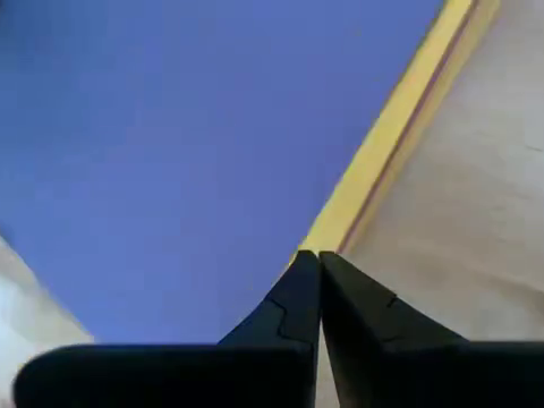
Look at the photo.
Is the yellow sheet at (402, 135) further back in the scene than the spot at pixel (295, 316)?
yes
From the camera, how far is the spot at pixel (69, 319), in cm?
roughly 19.5 centimeters
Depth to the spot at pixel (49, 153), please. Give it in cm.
roughly 19.5 centimeters
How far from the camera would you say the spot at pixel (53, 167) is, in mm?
roughly 193 millimeters
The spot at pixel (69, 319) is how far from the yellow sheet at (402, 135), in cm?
roughly 18.6 centimeters
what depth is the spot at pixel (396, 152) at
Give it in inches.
roughly 5.0 inches
